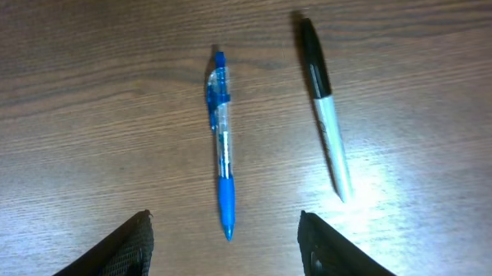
fingertip approach offset of the blue pen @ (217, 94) ... 10 cm
